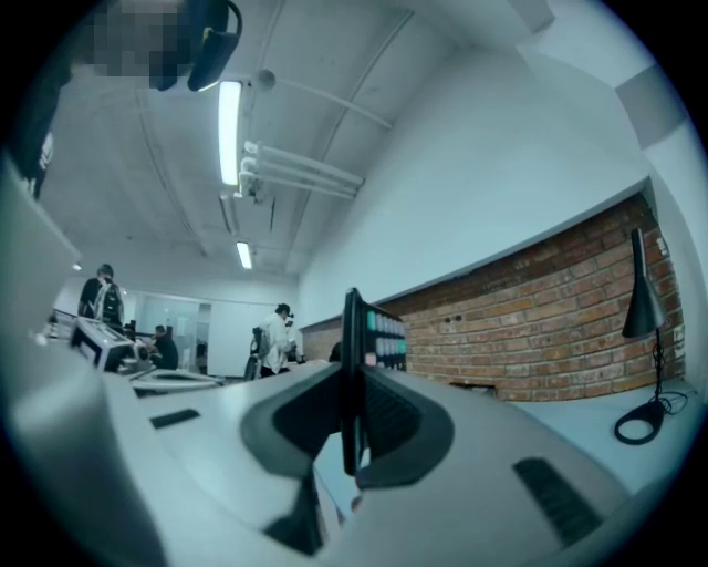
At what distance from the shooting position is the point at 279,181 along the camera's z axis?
4.995ft

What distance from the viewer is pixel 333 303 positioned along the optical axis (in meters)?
2.124

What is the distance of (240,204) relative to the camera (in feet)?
5.856

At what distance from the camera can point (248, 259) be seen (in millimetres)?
3277

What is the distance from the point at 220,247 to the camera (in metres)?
3.469

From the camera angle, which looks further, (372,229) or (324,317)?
(324,317)

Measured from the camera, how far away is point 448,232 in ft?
2.552

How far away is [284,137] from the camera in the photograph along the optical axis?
1498mm

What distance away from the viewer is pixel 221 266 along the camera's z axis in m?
3.941

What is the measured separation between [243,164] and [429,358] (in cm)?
235.5

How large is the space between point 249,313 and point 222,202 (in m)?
3.155

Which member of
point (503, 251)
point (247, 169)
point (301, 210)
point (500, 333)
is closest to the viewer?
point (503, 251)

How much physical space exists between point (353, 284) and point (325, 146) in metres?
1.548

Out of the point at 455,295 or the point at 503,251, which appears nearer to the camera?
the point at 503,251

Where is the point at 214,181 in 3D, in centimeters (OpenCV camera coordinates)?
(-217.9, -159.4, 185.7)

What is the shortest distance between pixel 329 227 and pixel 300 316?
254.7 cm

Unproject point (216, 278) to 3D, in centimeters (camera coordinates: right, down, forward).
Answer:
(-383.5, -14.7, 380.9)

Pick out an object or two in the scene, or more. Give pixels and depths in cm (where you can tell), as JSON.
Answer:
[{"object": "black desk lamp", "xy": [644, 333]}, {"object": "brick wall", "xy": [531, 300]}, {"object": "calculator", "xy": [356, 333], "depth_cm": 10.4}]
